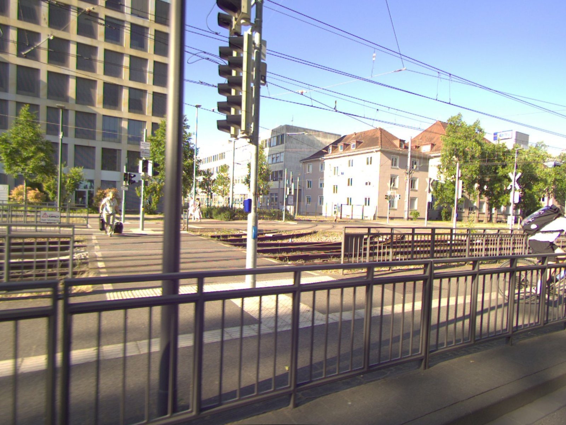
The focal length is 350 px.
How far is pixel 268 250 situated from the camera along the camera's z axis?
11.5 metres

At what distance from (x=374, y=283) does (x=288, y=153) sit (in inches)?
2749

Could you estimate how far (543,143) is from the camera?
6388 centimetres

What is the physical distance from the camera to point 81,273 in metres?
6.05

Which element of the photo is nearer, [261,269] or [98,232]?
[261,269]

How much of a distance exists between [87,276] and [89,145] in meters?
41.2

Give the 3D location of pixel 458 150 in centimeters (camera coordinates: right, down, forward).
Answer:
(2586, -871, 5159)

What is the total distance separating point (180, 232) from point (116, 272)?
8336mm

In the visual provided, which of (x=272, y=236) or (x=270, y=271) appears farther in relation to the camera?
(x=272, y=236)

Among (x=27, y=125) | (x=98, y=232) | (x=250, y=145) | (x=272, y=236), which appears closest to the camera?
(x=250, y=145)

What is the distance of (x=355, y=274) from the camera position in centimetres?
706

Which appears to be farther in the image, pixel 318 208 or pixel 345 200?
pixel 318 208

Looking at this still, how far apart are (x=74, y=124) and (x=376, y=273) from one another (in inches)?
1688

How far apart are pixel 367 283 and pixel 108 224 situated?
10344 mm

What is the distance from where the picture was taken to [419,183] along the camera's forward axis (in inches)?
2208

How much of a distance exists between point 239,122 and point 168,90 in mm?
2814

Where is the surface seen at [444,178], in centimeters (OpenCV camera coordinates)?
(2459, -496, 5322)

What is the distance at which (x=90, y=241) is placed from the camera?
10600 millimetres

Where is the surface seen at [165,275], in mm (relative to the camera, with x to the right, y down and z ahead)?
(-2170, 1103, 6386)

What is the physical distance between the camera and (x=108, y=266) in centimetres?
687

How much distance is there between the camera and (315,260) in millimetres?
10227

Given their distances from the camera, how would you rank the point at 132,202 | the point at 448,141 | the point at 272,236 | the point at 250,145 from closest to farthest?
1. the point at 250,145
2. the point at 272,236
3. the point at 132,202
4. the point at 448,141

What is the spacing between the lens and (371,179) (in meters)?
52.2
